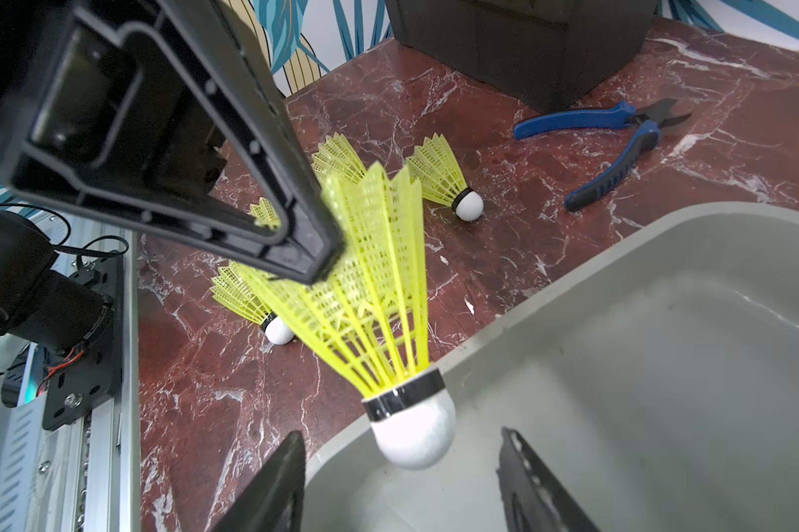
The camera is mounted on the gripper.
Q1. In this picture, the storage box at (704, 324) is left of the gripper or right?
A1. That's right.

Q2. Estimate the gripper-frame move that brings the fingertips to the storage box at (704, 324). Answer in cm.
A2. It's 20.1 cm to the right, 4.8 cm down and 11.9 cm forward in the gripper's frame.

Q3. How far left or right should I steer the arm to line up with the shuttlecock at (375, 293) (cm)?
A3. Something like 0.8 cm to the left.

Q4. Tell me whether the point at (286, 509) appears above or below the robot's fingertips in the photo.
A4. In the photo, the point at (286, 509) is below the robot's fingertips.

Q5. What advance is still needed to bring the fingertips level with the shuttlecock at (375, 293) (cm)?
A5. Close to 2.0 cm.

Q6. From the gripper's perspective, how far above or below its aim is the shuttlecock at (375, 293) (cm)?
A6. Jog 3.5 cm up.

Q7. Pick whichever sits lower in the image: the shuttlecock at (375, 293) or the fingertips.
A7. The fingertips are lower in the image.

